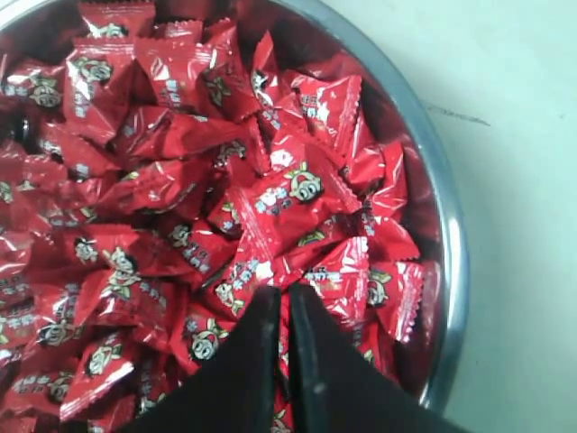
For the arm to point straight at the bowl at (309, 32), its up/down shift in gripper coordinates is 7.1 cm up.
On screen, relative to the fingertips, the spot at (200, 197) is higher.
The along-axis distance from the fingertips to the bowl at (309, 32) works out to 7.9 cm.
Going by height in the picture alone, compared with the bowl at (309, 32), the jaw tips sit lower.
